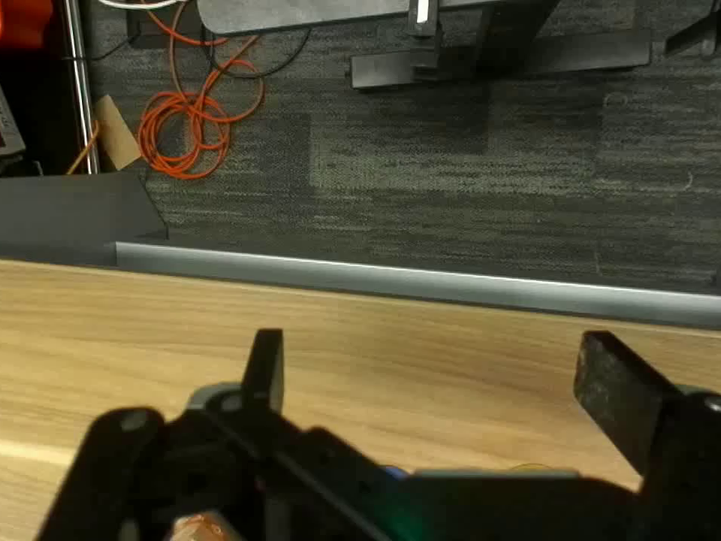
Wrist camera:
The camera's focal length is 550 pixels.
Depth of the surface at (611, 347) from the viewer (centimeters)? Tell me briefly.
Around 15 centimetres.

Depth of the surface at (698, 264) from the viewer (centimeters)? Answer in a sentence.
I'd say 126 centimetres.

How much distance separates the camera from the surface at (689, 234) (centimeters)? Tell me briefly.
Around 125 centimetres.

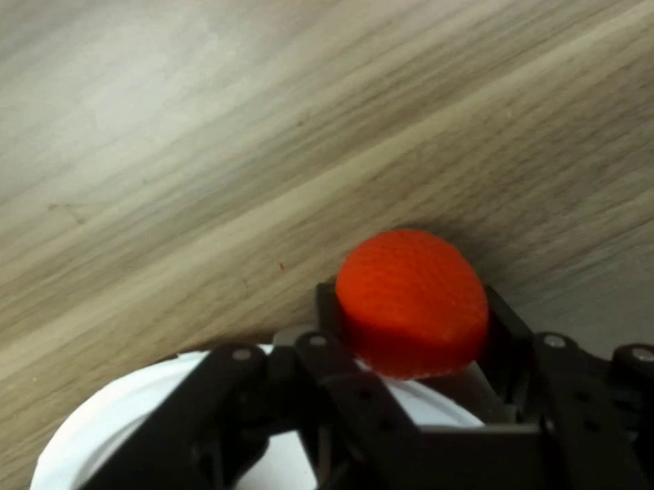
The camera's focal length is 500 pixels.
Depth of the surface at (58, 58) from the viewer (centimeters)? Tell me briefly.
Around 16 centimetres.

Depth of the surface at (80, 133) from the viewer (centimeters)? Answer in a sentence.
I'd say 17 centimetres.

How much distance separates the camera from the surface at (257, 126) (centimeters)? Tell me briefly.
Around 16 centimetres.

